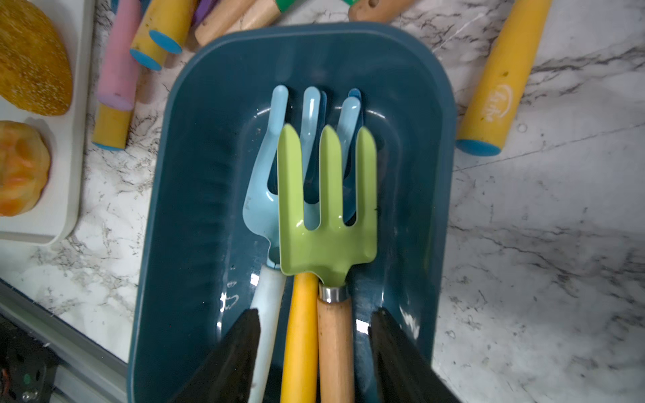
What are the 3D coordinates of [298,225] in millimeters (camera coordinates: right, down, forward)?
(-9, 17, 139)

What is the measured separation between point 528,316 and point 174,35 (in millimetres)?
331

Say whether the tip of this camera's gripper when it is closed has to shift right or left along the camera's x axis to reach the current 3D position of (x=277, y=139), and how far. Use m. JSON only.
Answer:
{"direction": "left", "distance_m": 0.027}

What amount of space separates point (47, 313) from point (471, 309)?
0.434 meters

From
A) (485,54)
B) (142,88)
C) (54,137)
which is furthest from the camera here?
(54,137)

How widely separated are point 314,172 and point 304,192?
16mm

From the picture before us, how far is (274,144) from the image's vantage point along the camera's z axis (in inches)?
6.30

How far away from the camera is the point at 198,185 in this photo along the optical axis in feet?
0.560

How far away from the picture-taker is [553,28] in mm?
148

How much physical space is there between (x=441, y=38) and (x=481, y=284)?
0.166m

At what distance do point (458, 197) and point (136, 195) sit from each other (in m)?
0.298

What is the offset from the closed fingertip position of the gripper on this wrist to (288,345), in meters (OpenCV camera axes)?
(-0.018, 0.044, 0.057)

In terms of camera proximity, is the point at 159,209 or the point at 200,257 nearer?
the point at 159,209

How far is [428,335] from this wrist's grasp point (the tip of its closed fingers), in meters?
0.051

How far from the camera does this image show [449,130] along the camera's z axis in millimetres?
101

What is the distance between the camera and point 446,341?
6.04 inches

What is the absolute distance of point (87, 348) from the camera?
0.241m

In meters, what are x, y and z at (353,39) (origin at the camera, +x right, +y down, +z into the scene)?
(0.021, -0.077, 0.119)

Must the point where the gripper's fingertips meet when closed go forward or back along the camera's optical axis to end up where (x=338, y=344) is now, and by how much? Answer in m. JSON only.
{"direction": "forward", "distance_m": 0.049}

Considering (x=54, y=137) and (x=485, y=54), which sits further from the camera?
(x=54, y=137)

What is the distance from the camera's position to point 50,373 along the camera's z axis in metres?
0.247

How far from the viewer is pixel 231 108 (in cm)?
17.8

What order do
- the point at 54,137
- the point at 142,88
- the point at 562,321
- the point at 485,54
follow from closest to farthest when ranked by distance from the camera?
the point at 562,321 < the point at 485,54 < the point at 142,88 < the point at 54,137

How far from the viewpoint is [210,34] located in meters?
0.197

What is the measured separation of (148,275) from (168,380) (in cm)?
7.3

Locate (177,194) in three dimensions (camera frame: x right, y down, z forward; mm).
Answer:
(-94, -1, 155)

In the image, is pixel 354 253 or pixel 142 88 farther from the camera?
pixel 142 88
